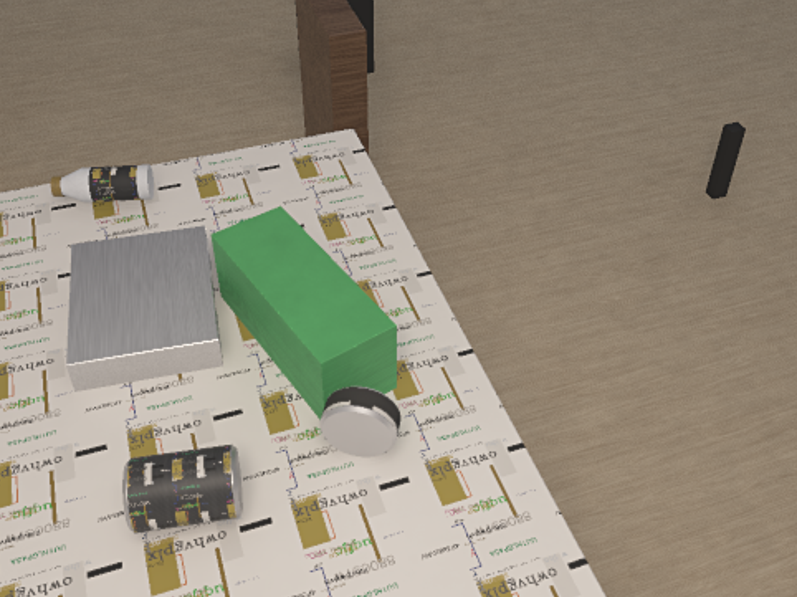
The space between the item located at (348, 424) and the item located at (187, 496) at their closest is 9.0 centimetres.
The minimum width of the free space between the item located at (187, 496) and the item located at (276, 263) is 10.8 centimetres.
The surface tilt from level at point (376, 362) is 90 degrees.
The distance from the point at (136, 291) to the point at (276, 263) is 19.0 centimetres.
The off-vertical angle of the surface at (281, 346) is 0 degrees.
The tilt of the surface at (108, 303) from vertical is 90 degrees.
